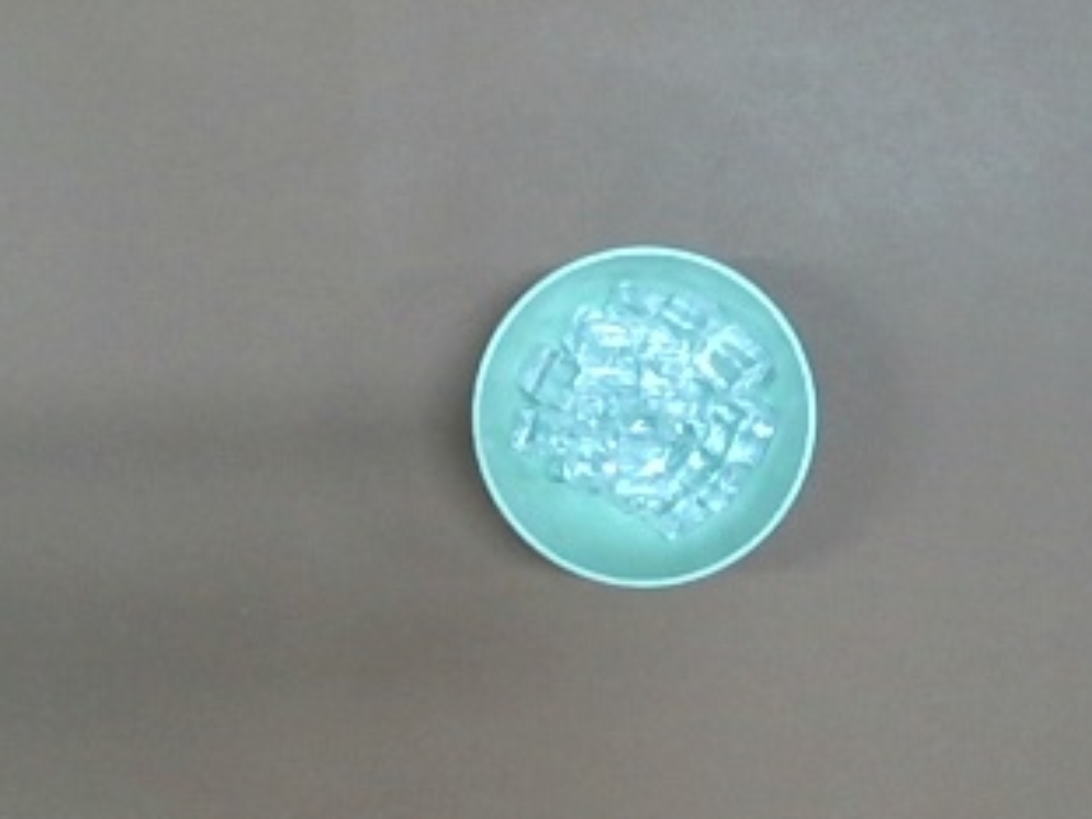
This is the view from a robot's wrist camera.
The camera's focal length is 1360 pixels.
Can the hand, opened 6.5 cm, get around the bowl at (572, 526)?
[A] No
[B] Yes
A
